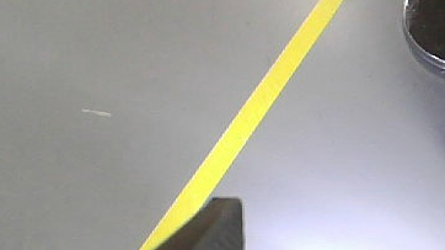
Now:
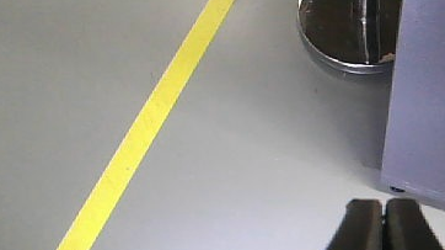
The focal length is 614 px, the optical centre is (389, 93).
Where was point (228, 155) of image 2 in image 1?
[328, 136]
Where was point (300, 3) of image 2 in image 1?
[407, 2]
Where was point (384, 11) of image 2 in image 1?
out of view
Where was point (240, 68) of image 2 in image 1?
[346, 58]
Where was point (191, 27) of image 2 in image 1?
[305, 18]
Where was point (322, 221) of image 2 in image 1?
[410, 205]
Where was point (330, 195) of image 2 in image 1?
[419, 182]
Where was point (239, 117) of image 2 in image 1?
[341, 103]
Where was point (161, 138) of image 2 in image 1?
[271, 115]
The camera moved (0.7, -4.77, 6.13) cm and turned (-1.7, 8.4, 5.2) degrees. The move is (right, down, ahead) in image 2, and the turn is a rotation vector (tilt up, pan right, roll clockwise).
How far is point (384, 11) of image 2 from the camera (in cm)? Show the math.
Match in image 1: out of view, so can't triangulate
Estimated depth ≈ 133.9 cm
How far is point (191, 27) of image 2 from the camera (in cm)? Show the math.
Match in image 1: (305, 18)
Lens distortion: small
With the camera's turn undone = (305, 18) rotated by (1.7, -8.4, -5.2) degrees = (203, 9)
Parallax in y = 9 - 27 = -18 px
Pixels from centre = 9 - 93 = -84 px
Depth = (focal length * move down - pixels from centre * move ahead) / parallax = (614 * (-4.77) - (-84) * 6.13) / (-18) = (-2928.78 - (-514.92)) / (-18) = -2413.86 / (-18) = 134.1 cm
